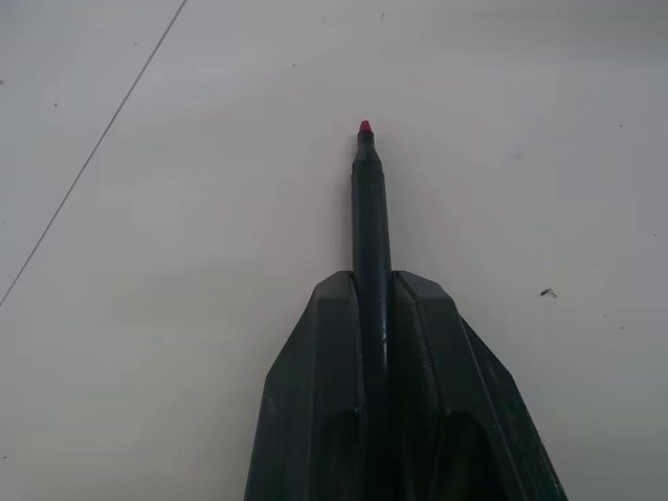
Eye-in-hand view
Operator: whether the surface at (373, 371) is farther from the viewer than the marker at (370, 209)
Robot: no
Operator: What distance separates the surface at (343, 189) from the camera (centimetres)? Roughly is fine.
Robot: 12
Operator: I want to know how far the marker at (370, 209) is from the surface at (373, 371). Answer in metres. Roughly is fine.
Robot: 0.04
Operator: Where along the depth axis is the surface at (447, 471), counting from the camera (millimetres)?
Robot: 62
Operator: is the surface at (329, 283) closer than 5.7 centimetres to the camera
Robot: no
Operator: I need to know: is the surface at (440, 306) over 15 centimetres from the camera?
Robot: no
